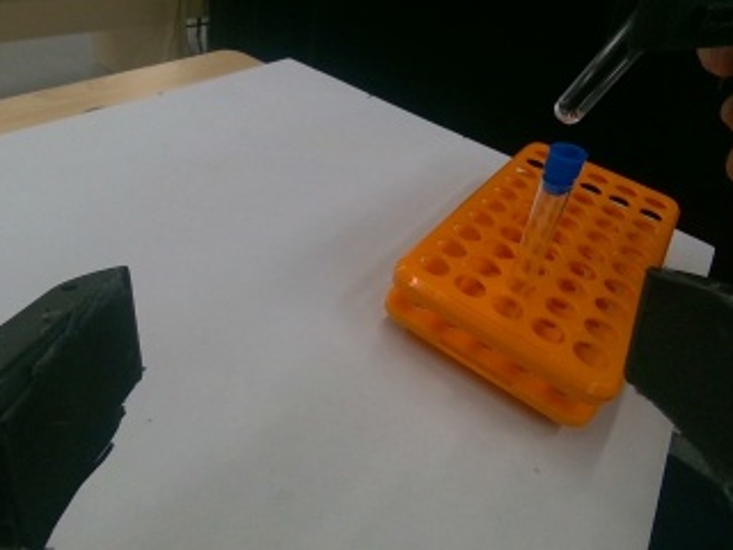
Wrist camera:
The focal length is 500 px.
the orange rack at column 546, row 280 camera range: 29.1 centimetres
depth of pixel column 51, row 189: 33.7 centimetres
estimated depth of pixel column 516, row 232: 32.8 centimetres
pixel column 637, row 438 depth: 28.2 centimetres
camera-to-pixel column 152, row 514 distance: 19.7 centimetres
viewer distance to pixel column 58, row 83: 179.7 centimetres
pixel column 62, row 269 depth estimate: 28.5 centimetres
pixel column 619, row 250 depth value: 33.6 centimetres
